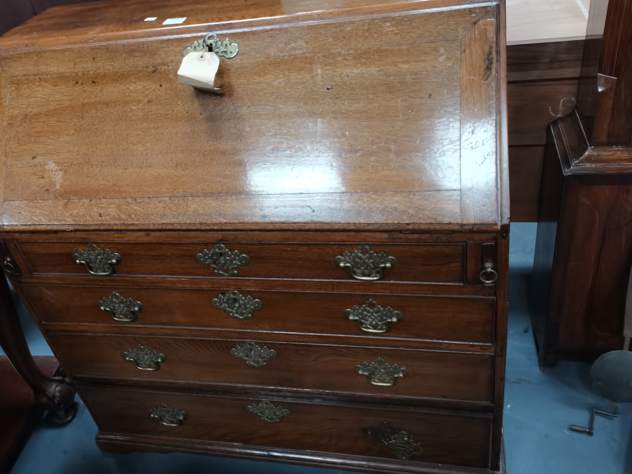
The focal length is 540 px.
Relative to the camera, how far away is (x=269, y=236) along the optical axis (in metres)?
1.08

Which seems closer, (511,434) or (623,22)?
(623,22)

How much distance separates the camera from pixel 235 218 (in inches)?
42.4

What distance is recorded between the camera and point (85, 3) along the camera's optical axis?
1512 millimetres

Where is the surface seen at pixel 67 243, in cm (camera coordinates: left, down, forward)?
(56, 1, 120)

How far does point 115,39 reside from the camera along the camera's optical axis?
1204 millimetres

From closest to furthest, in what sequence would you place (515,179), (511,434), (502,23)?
(502,23), (511,434), (515,179)

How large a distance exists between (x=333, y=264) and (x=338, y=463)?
74 centimetres

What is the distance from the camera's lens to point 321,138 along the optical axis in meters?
1.09

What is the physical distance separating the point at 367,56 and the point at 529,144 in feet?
3.14

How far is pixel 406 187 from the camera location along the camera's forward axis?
1023 mm

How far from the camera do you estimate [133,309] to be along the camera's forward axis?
1.31 metres

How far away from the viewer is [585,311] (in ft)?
5.46

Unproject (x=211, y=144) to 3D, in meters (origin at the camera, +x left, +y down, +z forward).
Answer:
(0.22, -0.20, 1.14)

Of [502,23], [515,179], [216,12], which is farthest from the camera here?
[515,179]

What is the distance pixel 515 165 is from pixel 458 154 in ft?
3.24

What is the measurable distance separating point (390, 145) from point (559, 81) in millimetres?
891

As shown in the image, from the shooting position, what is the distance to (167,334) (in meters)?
1.35

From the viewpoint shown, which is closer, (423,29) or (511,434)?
(423,29)

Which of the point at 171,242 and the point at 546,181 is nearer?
the point at 171,242

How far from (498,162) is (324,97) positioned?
37 centimetres

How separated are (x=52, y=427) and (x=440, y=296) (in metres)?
1.49

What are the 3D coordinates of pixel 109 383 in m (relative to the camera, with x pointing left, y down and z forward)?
(0.59, 0.42, 1.54)
